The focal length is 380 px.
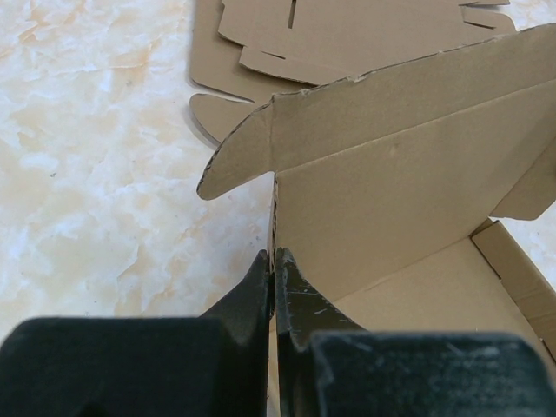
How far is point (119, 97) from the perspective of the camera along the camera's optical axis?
0.31m

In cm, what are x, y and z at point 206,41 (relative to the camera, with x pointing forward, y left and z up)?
(34.3, 6.6, 15.4)

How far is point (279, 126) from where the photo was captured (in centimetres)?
11.1

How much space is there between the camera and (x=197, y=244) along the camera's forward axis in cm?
26.8

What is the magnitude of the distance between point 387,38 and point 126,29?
0.26 meters

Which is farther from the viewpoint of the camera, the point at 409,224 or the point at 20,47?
the point at 20,47

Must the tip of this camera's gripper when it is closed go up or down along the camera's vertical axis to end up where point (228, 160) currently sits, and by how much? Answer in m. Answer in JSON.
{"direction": "up", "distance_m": 0.034}

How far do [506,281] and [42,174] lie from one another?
0.36 m

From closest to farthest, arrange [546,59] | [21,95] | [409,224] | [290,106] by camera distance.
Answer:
[290,106], [546,59], [409,224], [21,95]

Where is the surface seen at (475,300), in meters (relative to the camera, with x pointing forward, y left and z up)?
(0.280, -0.148, -0.069)

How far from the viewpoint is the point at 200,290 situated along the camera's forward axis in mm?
254

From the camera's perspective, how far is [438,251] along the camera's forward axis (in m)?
0.29

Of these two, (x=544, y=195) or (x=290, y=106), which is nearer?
(x=290, y=106)

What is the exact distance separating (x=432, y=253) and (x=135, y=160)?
0.24 metres

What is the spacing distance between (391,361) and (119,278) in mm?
247

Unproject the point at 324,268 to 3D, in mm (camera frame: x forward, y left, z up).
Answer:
(203, -25, -33)

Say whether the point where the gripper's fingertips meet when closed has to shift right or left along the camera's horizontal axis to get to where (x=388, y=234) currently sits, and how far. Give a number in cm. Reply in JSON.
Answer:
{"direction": "right", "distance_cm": 6.2}

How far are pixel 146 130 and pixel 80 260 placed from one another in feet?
0.37

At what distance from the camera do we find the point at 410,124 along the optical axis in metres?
0.14

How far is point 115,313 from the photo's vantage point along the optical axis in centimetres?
23.9

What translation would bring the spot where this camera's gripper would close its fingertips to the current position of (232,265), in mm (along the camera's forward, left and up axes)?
(117, 31, -21)

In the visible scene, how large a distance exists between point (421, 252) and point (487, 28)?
0.32 m

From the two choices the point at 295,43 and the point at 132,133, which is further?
the point at 295,43

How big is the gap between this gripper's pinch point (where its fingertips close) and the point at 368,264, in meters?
0.10

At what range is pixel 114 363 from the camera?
3.2 centimetres

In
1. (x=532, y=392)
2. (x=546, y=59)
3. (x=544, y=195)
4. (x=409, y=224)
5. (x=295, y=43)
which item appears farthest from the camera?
(x=295, y=43)

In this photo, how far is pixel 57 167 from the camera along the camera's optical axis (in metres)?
0.27
